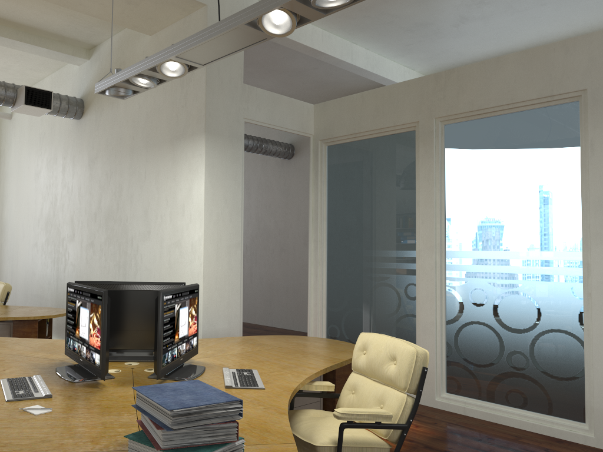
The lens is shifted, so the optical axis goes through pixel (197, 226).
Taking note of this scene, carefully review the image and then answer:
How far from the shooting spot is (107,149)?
7.08 m

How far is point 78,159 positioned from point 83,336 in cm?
491

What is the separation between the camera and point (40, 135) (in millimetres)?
8930

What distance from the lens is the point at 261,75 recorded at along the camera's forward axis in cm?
855

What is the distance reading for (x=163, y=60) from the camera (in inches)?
147

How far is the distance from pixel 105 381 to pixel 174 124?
3.49 m

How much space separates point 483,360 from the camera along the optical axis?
4.98m

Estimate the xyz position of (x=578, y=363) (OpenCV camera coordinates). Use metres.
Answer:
(3.21, 1.16, 4.39)

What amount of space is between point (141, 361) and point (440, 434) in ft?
8.96

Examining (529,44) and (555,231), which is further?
(529,44)

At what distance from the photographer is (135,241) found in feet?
21.1

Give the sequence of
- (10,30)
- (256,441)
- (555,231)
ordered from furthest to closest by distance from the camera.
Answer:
(10,30), (555,231), (256,441)

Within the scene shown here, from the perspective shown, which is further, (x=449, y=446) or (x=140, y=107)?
(x=140, y=107)

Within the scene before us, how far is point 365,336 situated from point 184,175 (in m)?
2.91

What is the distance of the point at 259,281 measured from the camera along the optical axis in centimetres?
1122

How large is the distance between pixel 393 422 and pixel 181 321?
1.36 m

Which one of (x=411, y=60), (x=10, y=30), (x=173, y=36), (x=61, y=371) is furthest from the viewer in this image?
(x=411, y=60)

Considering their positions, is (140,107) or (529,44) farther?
(529,44)

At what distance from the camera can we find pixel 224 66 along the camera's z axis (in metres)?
5.66

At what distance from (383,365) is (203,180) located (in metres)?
2.86

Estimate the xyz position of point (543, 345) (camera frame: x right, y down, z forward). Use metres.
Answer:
(3.05, 1.05, 4.60)

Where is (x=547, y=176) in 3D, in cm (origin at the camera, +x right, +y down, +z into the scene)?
(311, -44, 464)

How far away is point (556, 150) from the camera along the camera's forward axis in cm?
459
